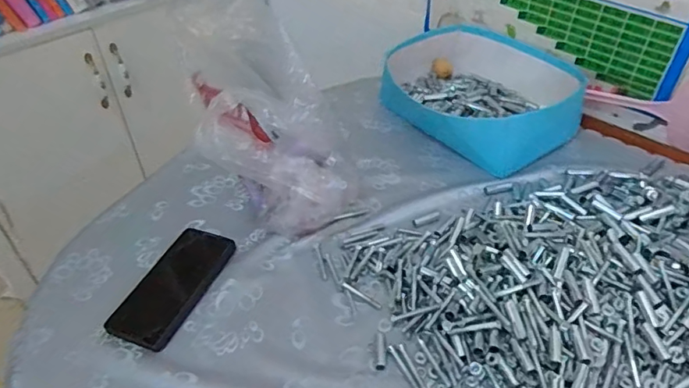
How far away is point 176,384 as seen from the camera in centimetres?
50.2

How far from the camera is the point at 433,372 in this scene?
0.507 m

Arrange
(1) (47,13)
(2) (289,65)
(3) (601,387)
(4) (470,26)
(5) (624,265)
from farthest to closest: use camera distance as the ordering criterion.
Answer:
(1) (47,13) > (4) (470,26) > (2) (289,65) > (5) (624,265) > (3) (601,387)

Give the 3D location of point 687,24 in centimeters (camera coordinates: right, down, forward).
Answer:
(47.3, -23.3, 70.5)

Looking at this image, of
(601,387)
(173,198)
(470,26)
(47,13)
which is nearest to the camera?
(601,387)

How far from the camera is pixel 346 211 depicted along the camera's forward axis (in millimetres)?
683

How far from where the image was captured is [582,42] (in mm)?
817

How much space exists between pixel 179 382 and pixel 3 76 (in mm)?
895

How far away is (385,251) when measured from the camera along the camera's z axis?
0.625m

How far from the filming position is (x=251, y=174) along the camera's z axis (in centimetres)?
58.9

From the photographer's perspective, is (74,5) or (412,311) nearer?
(412,311)

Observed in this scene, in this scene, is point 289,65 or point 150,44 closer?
point 289,65

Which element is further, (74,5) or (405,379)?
(74,5)

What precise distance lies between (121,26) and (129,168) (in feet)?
1.135

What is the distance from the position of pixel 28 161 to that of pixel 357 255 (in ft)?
2.965

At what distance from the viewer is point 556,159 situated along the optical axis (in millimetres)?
779

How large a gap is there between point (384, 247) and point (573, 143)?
0.384m

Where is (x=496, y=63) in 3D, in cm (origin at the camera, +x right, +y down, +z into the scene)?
(27.4, -23.4, 91.7)

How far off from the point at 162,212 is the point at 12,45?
26.18 inches

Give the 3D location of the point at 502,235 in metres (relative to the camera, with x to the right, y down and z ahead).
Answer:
(0.194, 0.051, 0.624)

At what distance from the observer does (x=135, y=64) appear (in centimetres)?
123.7

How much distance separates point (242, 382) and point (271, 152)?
253 millimetres

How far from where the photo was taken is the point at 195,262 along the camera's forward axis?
62.3 centimetres
